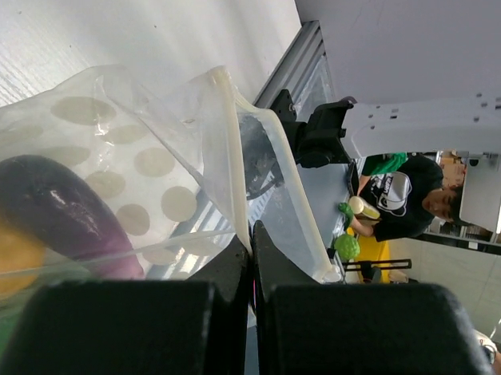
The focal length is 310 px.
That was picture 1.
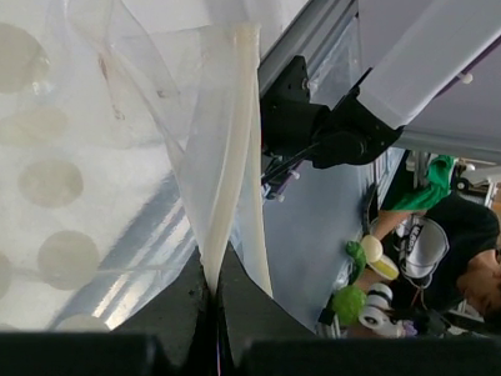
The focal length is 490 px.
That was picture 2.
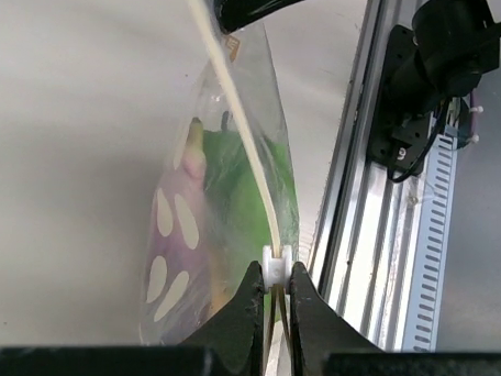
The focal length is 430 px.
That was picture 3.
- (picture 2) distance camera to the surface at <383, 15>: 74cm
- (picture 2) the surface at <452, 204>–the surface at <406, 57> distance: 117cm
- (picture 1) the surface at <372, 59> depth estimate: 67cm
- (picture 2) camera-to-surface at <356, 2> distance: 74cm
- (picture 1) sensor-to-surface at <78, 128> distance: 28cm
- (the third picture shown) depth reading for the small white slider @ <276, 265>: 13cm
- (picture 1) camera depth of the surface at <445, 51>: 59cm
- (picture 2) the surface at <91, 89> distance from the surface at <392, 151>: 90cm
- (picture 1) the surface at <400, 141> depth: 39cm
